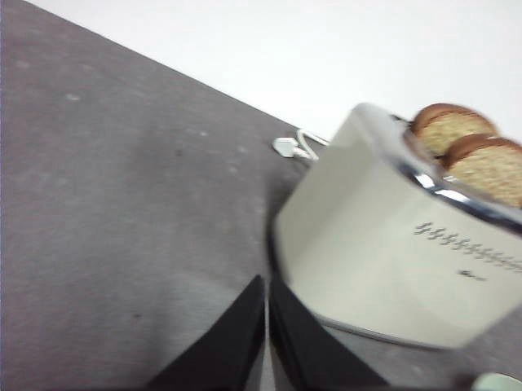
<question>how far r the fingers from the toaster @ (383, 252)
(Unit: millimetres) Roughly is fine.</question>
<answer>approx. 203 millimetres</answer>
